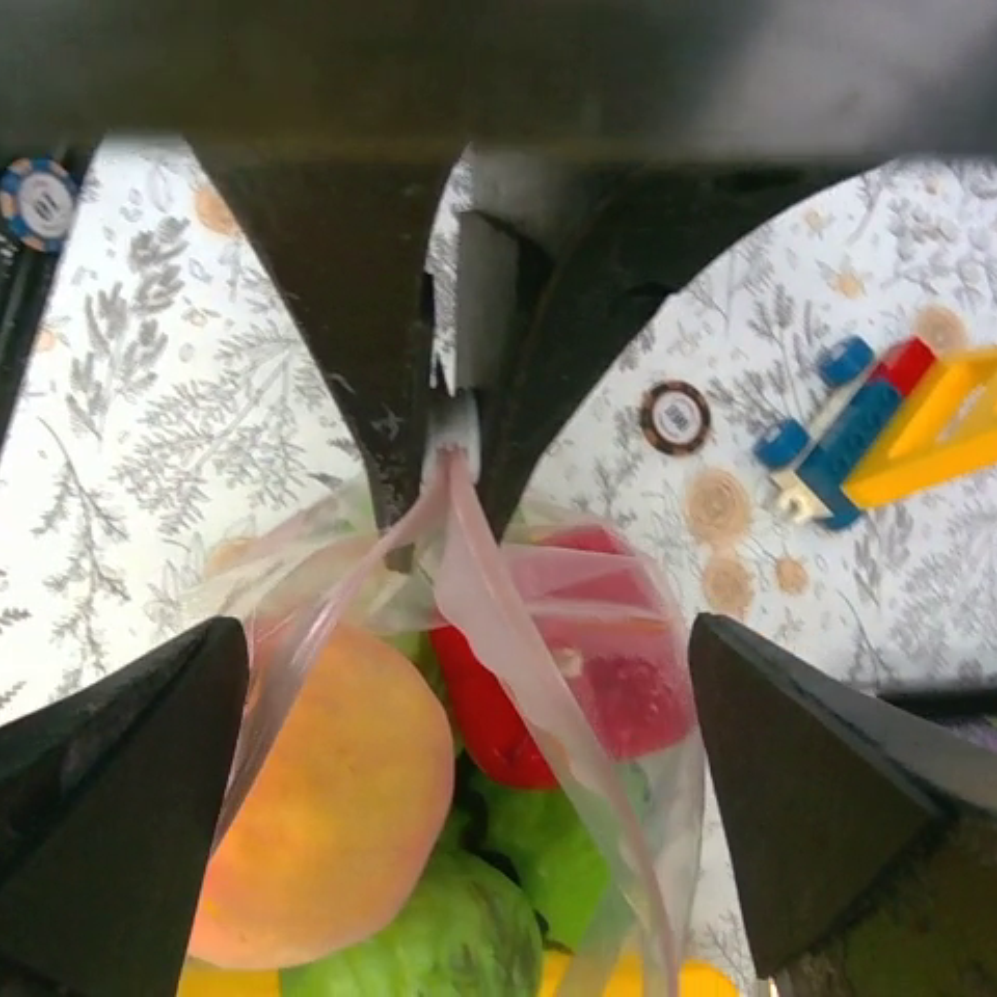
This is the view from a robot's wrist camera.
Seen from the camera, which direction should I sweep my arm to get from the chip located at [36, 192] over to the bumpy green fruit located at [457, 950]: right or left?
Right
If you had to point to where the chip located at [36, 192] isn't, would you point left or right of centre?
Right
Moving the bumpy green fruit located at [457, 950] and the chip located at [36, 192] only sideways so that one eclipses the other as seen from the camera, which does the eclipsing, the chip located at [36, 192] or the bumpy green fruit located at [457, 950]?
The bumpy green fruit
